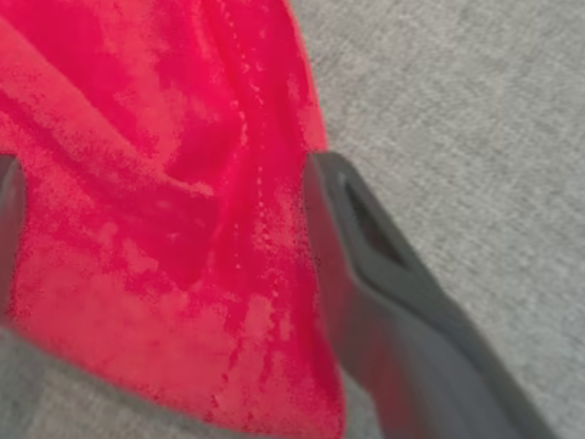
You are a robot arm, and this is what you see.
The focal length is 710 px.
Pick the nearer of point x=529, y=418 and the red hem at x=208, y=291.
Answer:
Point x=529, y=418
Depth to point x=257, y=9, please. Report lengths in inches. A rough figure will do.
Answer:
5 in
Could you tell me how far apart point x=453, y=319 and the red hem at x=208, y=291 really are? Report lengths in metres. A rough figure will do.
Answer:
0.05 m
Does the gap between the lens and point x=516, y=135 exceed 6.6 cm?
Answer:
Yep
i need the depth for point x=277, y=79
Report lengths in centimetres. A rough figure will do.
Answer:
13 cm
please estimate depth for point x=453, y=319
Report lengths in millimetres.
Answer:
82 mm
